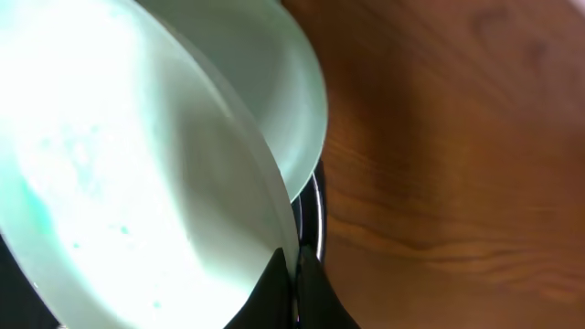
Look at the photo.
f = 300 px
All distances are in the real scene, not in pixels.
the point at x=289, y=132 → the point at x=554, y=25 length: 34.6 cm.
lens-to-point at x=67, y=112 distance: 13.0 cm.
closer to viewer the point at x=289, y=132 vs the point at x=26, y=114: The point at x=26, y=114.
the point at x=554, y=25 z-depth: 33.8 cm.
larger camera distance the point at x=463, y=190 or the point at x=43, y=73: The point at x=463, y=190.
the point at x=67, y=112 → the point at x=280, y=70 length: 14.7 cm.
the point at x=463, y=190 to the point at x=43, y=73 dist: 37.1 cm.
